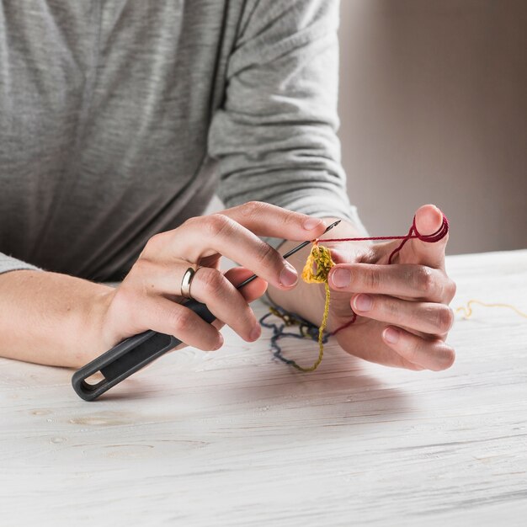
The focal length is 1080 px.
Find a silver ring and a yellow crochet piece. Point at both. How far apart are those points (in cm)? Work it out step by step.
Silver ring: pixel (187, 282), depth ≈ 67.9 cm
Yellow crochet piece: pixel (317, 277), depth ≈ 68.9 cm
Gap across the image ≈ 8.2 cm
Depth gap = 68.9 - 67.9 = 1.0 cm
Straight-line distance = sqrt(gap across the image^2 + depth gap^2) = sqrt(8.2^2 + 1.0^2) = 8.3 cm
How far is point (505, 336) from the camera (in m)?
0.781
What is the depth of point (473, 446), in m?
0.613
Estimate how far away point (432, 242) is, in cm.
69.7
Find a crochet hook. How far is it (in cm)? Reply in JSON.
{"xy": [142, 348], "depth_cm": 69.9}
